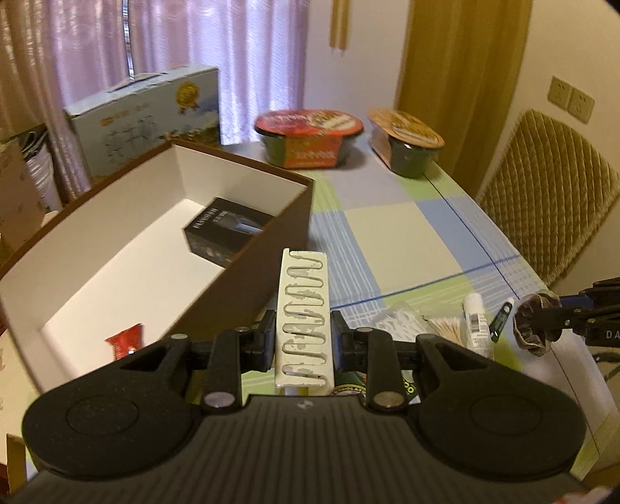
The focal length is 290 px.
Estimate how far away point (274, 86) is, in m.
1.268
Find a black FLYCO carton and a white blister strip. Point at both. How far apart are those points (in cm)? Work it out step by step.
Black FLYCO carton: at (224, 226), depth ≈ 36.2 cm
White blister strip: at (304, 361), depth ≈ 11.9 cm
Offset across the image ≈ 13.0 cm
Depth offset = 36.2 - 11.9 = 24.3 cm
Straight-line distance = sqrt(offset across the image^2 + depth offset^2) = sqrt(13.0^2 + 24.3^2) = 27.6 cm
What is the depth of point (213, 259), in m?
0.366
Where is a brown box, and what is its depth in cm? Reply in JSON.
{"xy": [115, 263], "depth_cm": 35.4}
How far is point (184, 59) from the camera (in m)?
1.059
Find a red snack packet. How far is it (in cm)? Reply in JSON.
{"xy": [128, 340], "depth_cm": 26.5}
